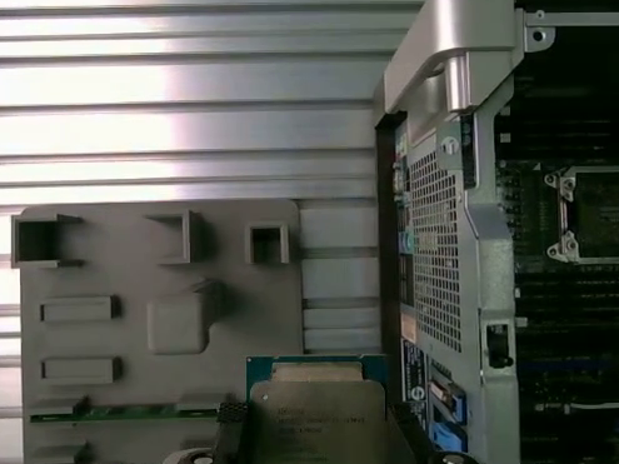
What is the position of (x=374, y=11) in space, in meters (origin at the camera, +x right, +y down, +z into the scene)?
(0.053, -0.180, 0.405)

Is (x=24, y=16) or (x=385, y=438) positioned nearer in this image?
(x=385, y=438)

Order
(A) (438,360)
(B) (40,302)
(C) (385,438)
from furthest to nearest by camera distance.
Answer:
(B) (40,302) → (A) (438,360) → (C) (385,438)

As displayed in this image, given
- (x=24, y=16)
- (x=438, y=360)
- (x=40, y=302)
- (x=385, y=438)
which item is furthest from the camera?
(x=24, y=16)

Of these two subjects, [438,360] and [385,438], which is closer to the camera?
[385,438]

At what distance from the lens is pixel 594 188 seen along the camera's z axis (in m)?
0.387

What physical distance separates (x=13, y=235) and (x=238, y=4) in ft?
0.815

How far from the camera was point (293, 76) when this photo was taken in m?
0.399

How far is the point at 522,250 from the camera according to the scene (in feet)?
1.262

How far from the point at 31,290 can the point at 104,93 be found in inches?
6.55

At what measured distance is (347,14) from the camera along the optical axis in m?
0.404

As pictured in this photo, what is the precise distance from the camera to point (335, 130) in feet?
1.314

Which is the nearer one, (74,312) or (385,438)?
(385,438)

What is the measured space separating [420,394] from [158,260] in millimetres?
225

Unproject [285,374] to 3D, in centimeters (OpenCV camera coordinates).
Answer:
(-0.8, 4.5, 15.6)

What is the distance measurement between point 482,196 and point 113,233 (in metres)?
0.274

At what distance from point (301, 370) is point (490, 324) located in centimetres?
11.2

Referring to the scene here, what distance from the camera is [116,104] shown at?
15.38 inches

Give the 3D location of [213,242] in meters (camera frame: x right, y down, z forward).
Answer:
(-0.075, 0.008, 0.386)

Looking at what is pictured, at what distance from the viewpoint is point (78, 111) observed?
15.33 inches

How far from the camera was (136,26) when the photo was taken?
15.49 inches

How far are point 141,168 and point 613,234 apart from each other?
37.0 cm

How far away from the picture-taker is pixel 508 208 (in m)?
0.385
